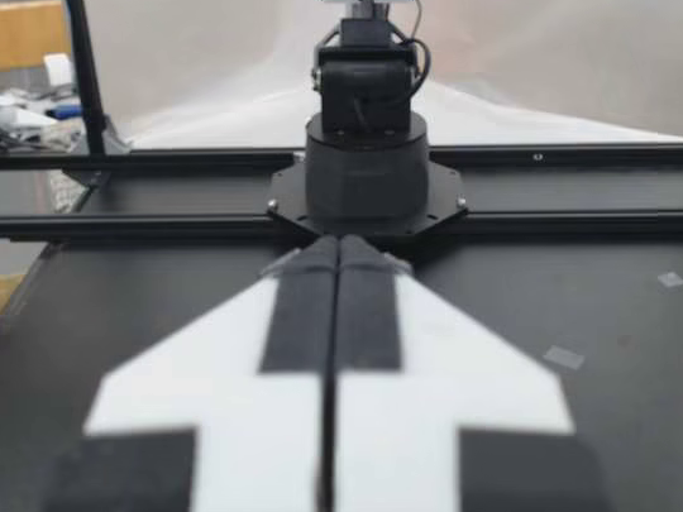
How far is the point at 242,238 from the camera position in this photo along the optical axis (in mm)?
802

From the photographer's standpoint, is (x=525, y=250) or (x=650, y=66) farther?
(x=650, y=66)

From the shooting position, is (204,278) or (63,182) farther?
(63,182)

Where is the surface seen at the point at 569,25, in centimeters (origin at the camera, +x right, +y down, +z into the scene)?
(27.5, -27.8, 97.8)

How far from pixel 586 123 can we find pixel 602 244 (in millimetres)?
286

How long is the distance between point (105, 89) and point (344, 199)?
0.371m

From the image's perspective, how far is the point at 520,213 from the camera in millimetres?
818

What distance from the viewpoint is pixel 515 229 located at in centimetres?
81.0

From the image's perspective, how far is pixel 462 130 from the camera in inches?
39.88

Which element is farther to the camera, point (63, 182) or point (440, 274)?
point (63, 182)

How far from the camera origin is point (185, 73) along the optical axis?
96.4cm

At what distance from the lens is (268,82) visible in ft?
3.257

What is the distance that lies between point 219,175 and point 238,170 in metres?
0.023

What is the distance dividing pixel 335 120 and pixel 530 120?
399 millimetres

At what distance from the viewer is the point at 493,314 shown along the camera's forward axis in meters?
0.686

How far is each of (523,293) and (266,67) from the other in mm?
452

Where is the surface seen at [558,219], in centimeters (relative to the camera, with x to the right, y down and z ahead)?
(21.7, -3.7, 80.8)

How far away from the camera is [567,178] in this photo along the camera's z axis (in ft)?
2.989

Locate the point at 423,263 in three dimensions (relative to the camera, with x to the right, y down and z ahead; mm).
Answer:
(77, 7, 765)

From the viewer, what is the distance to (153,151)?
945 mm

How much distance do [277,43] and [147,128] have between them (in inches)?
7.43
